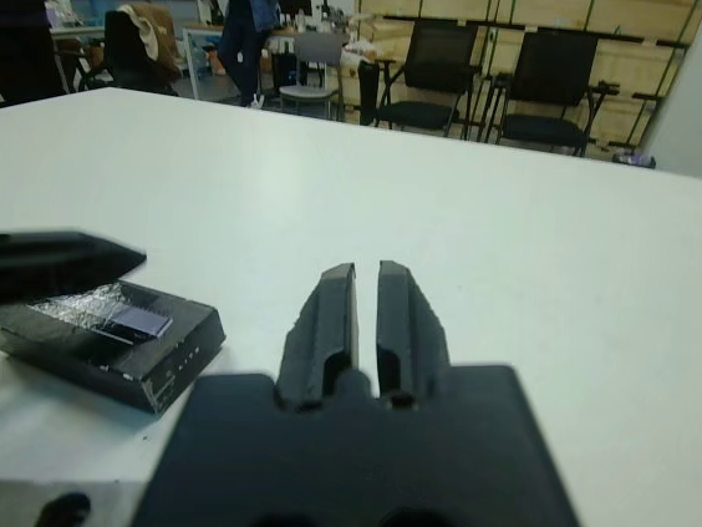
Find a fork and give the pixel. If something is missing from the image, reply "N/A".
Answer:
N/A
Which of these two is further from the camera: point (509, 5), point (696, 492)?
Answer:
point (509, 5)
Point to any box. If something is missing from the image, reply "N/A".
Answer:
(141, 344)
